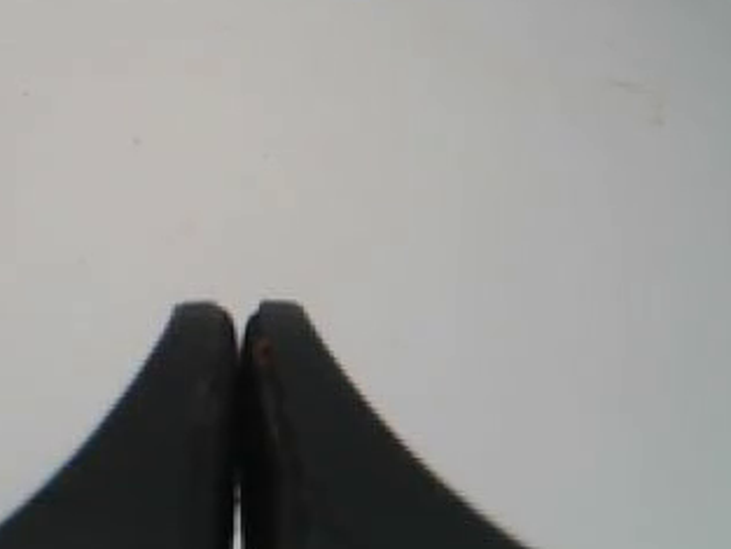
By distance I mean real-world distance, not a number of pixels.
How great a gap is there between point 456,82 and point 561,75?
0.048 meters

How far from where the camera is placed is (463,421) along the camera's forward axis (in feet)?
1.158

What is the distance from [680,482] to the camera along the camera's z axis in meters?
0.345

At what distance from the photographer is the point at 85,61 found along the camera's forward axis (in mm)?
487

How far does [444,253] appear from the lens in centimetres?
41.1

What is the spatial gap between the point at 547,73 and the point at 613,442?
0.210 metres

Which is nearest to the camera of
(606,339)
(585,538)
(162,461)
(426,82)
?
(162,461)

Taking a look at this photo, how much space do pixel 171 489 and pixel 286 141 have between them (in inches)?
14.94

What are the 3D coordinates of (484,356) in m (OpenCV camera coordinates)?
(0.037, 0.025, 0.374)

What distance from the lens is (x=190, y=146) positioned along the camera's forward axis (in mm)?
445

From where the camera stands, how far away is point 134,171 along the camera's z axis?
0.430 meters

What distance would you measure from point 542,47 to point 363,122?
10.9cm

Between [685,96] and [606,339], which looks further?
[685,96]

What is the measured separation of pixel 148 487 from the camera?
81 millimetres

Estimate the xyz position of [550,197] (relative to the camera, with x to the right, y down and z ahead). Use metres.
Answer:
(0.068, -0.029, 0.442)

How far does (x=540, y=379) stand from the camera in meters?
0.369

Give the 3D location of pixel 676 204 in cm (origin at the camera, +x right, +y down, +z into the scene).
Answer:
(11.4, -2.7, 44.6)

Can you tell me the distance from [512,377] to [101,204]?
0.514 ft

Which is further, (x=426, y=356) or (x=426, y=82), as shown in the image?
(x=426, y=82)

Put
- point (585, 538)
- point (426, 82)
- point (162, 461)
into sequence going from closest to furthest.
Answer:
point (162, 461) → point (585, 538) → point (426, 82)

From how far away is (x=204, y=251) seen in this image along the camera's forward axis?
1.305 feet

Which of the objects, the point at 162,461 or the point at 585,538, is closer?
the point at 162,461

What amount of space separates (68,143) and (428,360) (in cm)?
17.0
